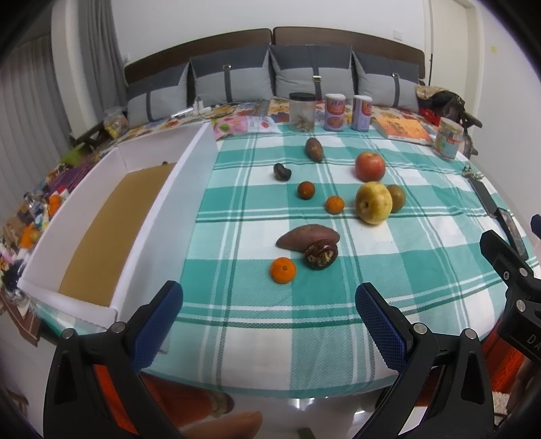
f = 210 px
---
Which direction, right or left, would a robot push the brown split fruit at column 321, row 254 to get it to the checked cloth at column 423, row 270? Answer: Right
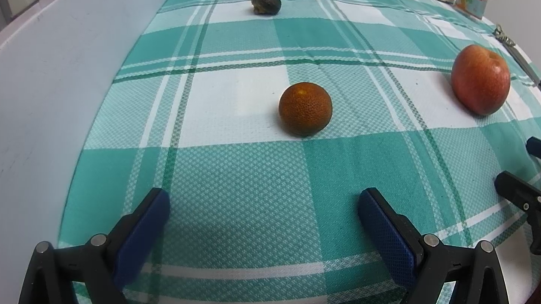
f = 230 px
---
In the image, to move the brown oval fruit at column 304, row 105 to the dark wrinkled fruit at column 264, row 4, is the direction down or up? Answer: Up
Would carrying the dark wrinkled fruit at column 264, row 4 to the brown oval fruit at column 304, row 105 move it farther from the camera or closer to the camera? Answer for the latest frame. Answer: Closer
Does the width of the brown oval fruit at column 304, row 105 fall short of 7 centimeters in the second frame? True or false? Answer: True
